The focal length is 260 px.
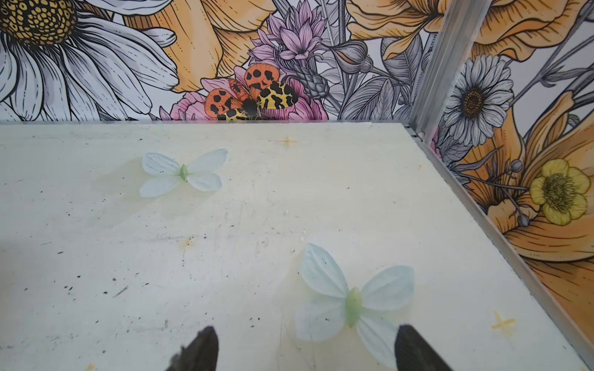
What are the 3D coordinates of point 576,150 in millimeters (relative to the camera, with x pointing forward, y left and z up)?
(249, -287, 34)

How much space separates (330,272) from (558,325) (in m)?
0.196

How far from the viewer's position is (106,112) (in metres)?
0.424

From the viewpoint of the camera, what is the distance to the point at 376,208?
0.289 meters

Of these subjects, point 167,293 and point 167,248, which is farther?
point 167,248

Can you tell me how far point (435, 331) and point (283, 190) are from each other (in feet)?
0.642

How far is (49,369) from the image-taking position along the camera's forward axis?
17.2 cm

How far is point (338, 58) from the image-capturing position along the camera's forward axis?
408mm

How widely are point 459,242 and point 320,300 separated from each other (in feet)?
0.537

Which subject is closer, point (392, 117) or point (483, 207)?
point (483, 207)

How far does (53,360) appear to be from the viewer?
0.577 ft

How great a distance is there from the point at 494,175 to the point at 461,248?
15.8 cm

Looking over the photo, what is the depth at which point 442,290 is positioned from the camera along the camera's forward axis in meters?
0.220

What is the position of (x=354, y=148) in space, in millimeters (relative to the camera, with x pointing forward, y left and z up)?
(373, -86, 50)

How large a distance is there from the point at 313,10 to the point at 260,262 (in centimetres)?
32.8

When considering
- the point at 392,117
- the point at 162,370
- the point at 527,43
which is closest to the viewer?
the point at 162,370

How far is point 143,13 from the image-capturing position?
13.67 inches

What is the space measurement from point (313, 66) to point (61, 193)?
359 mm

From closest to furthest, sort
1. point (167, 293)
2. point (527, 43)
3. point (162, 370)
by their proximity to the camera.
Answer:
point (162, 370), point (167, 293), point (527, 43)

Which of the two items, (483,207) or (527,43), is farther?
(483,207)

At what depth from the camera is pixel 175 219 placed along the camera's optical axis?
267mm

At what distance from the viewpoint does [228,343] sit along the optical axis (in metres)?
0.185

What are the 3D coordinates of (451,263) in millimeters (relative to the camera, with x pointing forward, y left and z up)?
(241, -152, -72)
